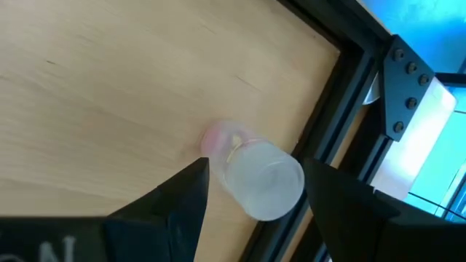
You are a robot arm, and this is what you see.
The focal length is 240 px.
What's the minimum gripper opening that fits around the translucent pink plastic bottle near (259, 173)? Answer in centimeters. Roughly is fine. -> The translucent pink plastic bottle near (259, 173) is approximately 3 centimeters in width.
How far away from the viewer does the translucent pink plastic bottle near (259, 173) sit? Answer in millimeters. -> The translucent pink plastic bottle near (259, 173) appears at a camera distance of 102 millimeters.
